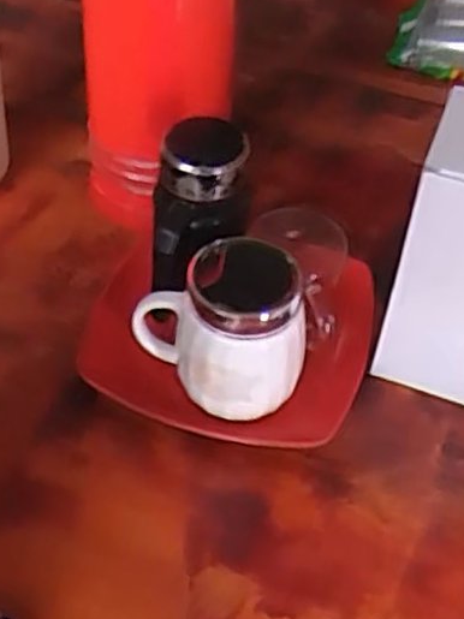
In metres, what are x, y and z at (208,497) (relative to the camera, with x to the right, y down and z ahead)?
(-0.017, 0.124, 0.567)

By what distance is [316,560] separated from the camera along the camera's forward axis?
1.782 feet

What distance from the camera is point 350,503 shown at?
1.884ft

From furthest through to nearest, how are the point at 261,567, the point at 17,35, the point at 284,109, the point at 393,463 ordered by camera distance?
the point at 17,35, the point at 284,109, the point at 393,463, the point at 261,567

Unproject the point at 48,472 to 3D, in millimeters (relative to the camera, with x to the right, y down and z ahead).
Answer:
(-125, 110, 565)

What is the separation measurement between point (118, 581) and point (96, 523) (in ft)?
0.14

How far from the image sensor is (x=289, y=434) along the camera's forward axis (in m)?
0.58

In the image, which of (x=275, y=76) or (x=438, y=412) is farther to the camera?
(x=275, y=76)

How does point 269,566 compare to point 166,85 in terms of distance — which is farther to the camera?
point 166,85

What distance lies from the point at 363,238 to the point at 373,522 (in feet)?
0.98

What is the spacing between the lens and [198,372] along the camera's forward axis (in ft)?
1.85

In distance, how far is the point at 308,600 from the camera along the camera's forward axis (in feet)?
1.72

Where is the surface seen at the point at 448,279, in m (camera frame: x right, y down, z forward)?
(0.145, -0.022, 0.572)

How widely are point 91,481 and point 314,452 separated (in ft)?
0.51

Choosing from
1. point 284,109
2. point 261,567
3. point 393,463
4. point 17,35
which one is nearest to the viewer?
point 261,567

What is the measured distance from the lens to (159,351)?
2.028ft

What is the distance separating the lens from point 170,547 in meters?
0.54

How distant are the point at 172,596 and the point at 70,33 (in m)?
0.62

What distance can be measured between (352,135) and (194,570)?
0.49 m

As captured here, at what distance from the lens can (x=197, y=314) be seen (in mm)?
547

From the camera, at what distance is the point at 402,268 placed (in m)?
0.58

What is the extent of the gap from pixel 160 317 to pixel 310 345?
0.12 meters

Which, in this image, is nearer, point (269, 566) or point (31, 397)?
point (269, 566)
